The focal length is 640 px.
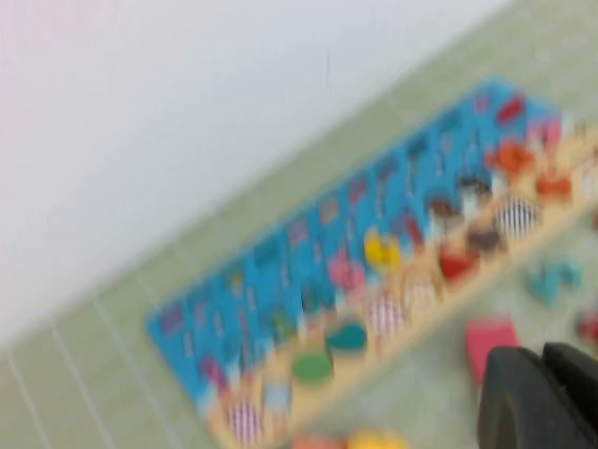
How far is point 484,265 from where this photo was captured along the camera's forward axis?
567 millimetres

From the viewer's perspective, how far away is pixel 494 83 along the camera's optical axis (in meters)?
0.69

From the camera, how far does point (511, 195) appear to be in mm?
605

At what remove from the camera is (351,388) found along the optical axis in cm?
53.4

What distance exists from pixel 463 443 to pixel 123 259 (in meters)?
0.38

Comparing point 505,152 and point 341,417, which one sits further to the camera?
point 505,152

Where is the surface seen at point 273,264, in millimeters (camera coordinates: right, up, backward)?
(-25, -39, -629)

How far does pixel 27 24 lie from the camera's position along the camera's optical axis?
47.2 cm

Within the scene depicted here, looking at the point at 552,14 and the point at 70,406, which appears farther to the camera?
the point at 552,14

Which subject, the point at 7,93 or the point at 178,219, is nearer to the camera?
the point at 7,93

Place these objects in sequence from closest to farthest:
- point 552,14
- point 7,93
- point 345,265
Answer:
point 7,93 < point 345,265 < point 552,14

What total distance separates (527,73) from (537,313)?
0.29 m

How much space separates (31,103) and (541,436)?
0.51 meters

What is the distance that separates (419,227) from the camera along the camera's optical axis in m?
0.61

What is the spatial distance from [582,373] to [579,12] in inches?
29.26

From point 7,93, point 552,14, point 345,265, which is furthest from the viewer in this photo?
point 552,14

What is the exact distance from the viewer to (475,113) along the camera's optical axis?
0.67 meters

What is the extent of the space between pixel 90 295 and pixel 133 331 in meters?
0.07

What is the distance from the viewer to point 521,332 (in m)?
0.53

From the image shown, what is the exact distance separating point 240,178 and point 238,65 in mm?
134

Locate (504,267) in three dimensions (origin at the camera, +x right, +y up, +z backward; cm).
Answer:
(17.9, -3.7, -56.2)

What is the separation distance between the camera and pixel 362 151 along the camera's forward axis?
0.69 m

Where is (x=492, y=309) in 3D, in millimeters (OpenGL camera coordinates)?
(162, -71, -543)
